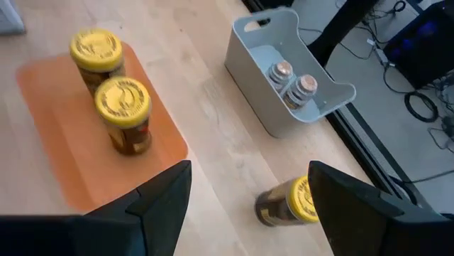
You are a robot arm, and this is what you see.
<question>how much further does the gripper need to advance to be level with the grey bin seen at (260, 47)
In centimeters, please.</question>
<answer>38.2 cm</answer>
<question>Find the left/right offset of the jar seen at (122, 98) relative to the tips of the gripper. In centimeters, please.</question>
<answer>Left by 11.2 cm</answer>
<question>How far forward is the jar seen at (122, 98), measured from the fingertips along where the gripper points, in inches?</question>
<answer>4.6 in</answer>
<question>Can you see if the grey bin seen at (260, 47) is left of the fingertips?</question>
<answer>No</answer>
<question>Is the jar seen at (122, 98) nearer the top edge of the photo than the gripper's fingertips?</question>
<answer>Yes</answer>
